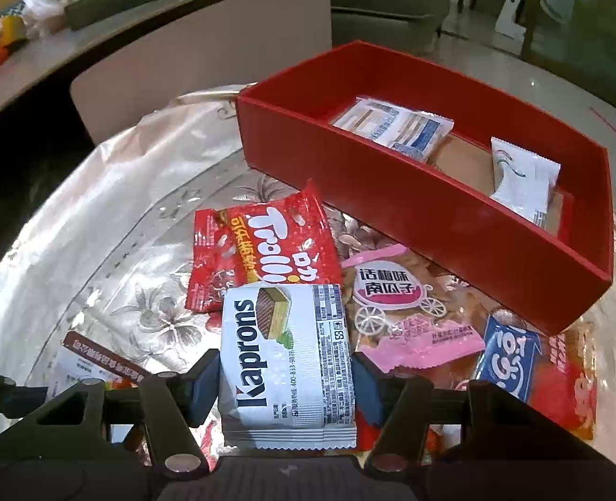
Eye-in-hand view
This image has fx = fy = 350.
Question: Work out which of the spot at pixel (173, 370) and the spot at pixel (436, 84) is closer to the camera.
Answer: the spot at pixel (173, 370)

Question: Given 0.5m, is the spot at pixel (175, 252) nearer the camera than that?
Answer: yes

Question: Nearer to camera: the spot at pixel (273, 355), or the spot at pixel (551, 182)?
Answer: the spot at pixel (273, 355)

